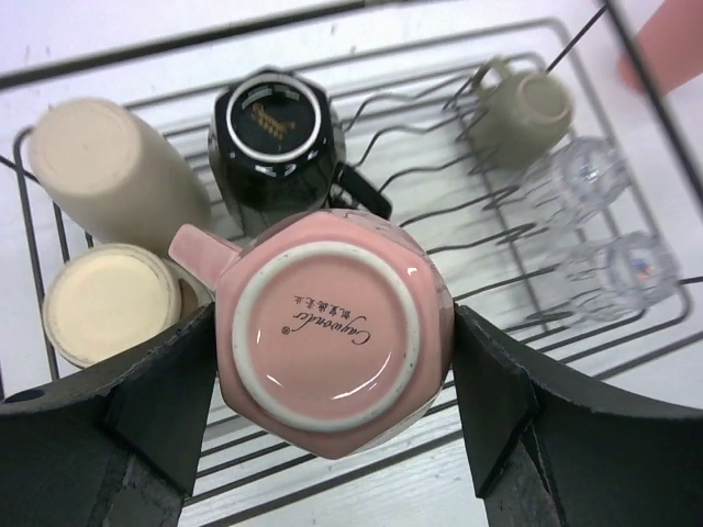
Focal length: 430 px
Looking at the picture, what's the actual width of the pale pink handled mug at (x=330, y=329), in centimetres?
6.6 centimetres
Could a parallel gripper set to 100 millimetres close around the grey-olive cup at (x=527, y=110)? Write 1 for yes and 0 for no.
1
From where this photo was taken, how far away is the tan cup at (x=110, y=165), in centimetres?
20.6 centimetres
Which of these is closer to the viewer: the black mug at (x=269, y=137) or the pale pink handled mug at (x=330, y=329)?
the pale pink handled mug
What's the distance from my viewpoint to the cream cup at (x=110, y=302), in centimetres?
21.1 centimetres
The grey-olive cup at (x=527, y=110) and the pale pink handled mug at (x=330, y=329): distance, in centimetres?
26.3 centimetres
